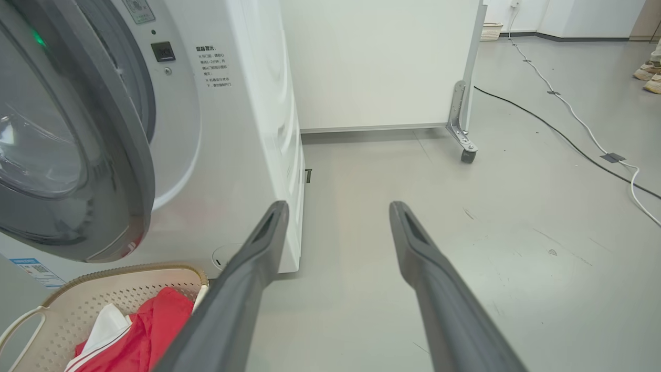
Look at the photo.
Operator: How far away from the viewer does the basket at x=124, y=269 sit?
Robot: roughly 415 millimetres
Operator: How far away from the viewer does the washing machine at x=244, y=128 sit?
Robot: roughly 318 millimetres
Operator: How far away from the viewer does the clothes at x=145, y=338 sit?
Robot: roughly 376 millimetres
